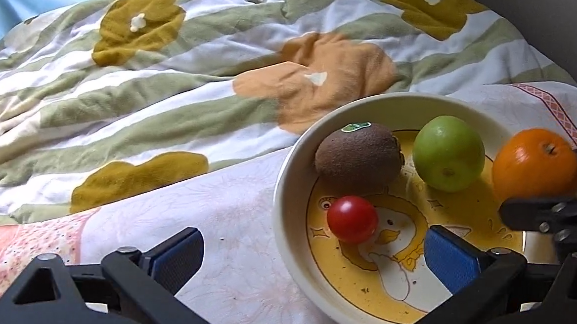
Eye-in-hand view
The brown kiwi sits 250 millimetres from the camera.
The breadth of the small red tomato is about 33 millimetres.
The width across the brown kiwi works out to 60 millimetres.
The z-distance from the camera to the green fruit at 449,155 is 234 millimetres.
